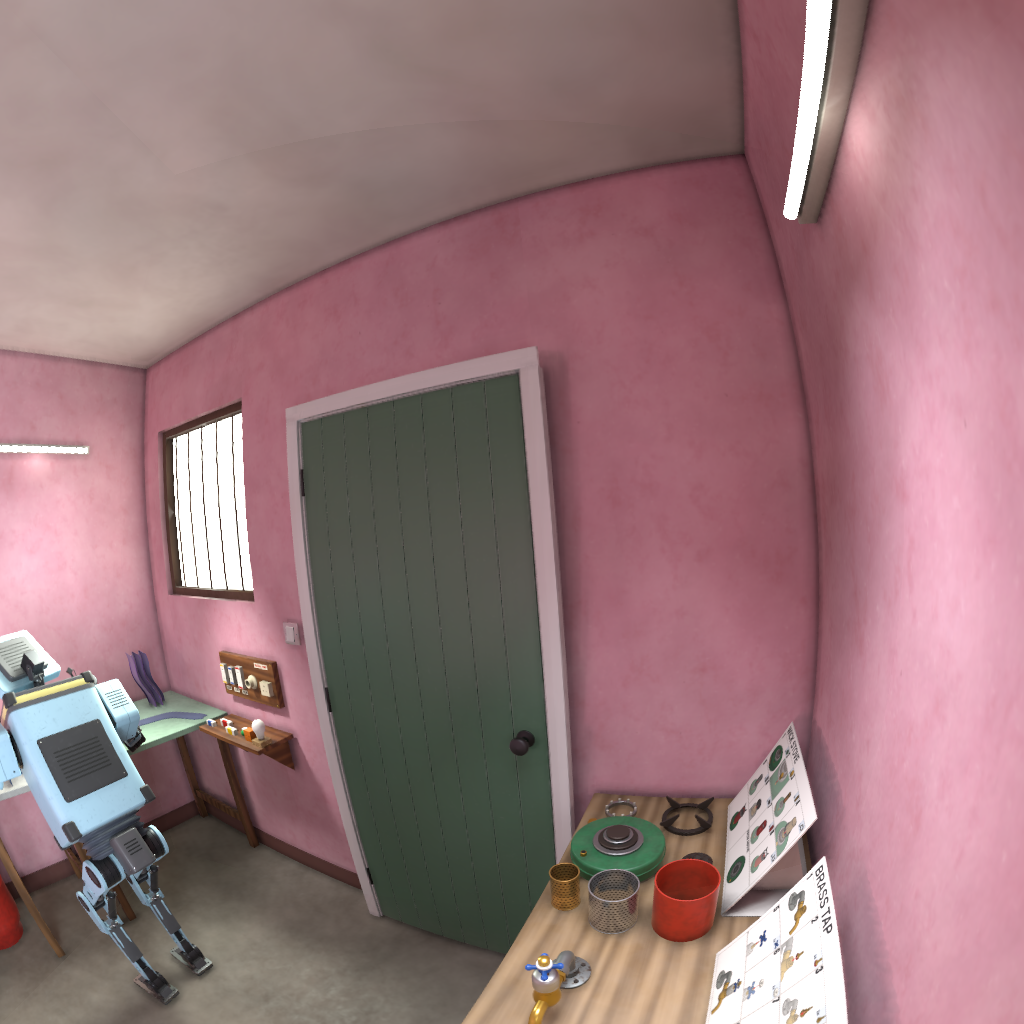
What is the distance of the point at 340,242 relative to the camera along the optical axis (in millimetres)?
1459

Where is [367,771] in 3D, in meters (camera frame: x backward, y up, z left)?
(-1.504, -0.890, 0.495)

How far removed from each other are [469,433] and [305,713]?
1.308 m

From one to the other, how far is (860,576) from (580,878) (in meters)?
0.874

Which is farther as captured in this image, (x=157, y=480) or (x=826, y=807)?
(x=157, y=480)

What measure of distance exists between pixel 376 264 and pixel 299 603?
124.8 centimetres

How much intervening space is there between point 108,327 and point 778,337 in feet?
8.333

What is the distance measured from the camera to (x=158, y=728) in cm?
169.6

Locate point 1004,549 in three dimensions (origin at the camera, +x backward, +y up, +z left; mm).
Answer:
(-269, -31, -408)

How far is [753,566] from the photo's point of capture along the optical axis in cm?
112.6

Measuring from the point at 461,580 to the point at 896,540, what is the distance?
3.390 feet

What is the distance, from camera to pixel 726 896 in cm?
74.8

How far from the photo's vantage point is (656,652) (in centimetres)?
122.8

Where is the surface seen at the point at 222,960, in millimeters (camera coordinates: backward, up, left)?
(-1135, -1740, 1123)

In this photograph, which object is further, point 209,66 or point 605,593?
point 605,593

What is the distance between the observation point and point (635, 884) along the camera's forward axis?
2.574ft

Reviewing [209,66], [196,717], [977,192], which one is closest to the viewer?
[977,192]

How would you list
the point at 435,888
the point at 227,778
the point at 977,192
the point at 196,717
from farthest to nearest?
the point at 227,778
the point at 196,717
the point at 435,888
the point at 977,192

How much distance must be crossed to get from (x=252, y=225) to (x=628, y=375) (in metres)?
1.237

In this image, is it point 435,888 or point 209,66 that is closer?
point 209,66

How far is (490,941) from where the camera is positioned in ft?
4.459

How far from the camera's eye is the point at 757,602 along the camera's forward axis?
3.687 feet

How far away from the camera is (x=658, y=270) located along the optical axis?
3.869ft
